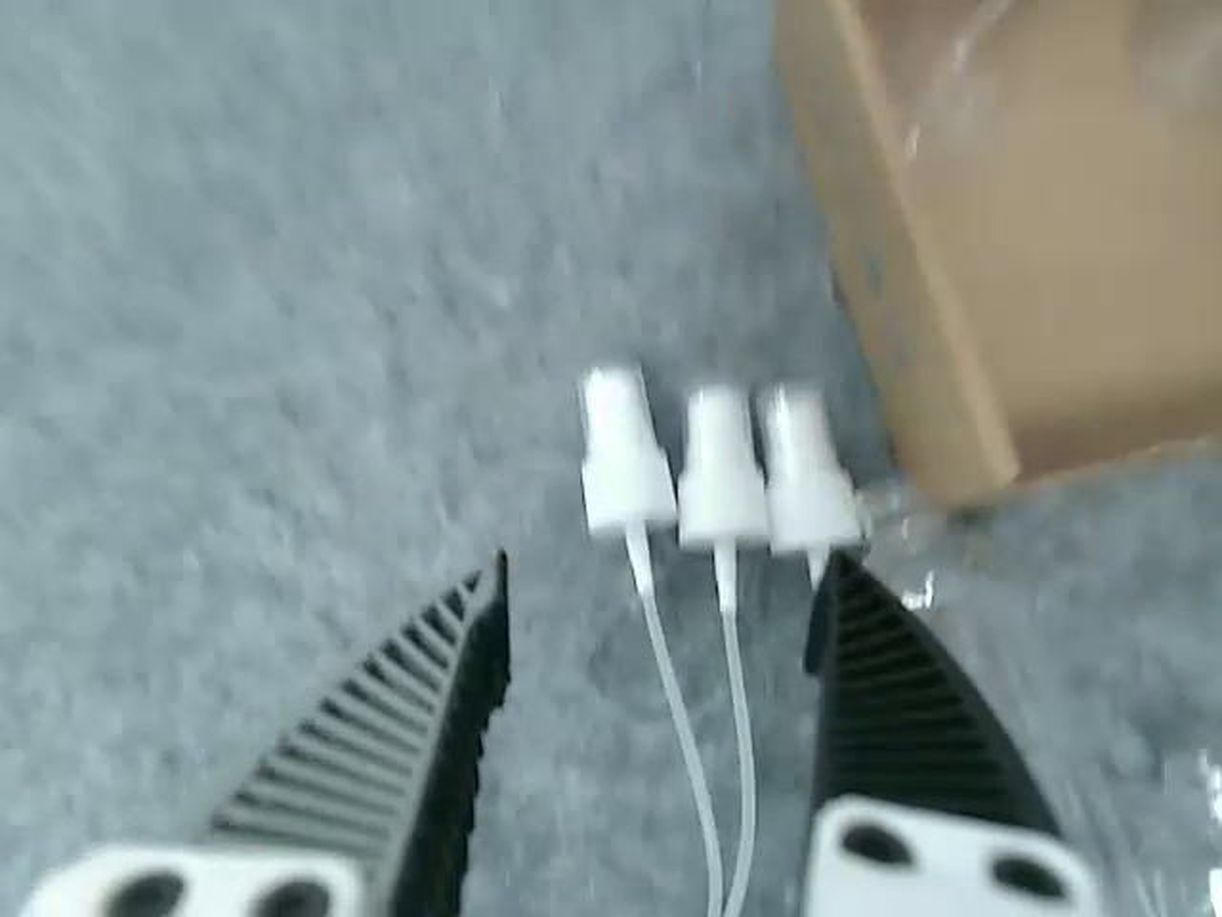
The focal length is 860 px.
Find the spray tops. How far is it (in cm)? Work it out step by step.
Pixel: (722, 470)
Edge pixels: (722, 384), (722, 547)
Span in the image = 547 - 384 = 163 px
Physical span: about 3.9 cm
Distance = focal length * physical span / span in the image = 860 * 3.9 / 163 = 20.6 cm
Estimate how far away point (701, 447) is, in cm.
20.0
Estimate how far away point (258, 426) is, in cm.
22.2
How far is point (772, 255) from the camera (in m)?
0.222
